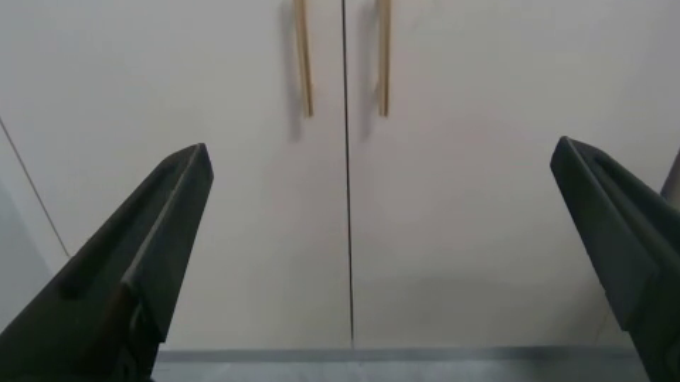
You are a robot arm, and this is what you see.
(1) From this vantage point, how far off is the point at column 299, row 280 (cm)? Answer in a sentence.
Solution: The z-distance from the camera to the point at column 299, row 280 is 68.7 centimeters.
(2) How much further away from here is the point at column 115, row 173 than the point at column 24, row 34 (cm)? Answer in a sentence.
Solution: How much farther the point at column 115, row 173 is than the point at column 24, row 34 from the camera: 10.4 centimeters.
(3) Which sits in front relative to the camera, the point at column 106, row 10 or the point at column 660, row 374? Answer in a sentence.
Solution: Of the point at column 106, row 10 and the point at column 660, row 374, the one in front from the camera's view is the point at column 660, row 374.
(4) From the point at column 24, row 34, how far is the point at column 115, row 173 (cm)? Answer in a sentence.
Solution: The straight-line distance between the point at column 24, row 34 and the point at column 115, row 173 is 18.1 centimeters.
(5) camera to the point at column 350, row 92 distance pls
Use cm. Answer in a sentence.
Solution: The distance from the camera to the point at column 350, row 92 is 50.5 centimeters.
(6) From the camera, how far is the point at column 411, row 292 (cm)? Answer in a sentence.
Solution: Seen from the camera, the point at column 411, row 292 lies at a depth of 70.0 centimeters.
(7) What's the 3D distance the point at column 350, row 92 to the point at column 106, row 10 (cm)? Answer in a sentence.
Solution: In the real scene, the point at column 350, row 92 and the point at column 106, row 10 are separated by 26.1 centimeters, point to point.
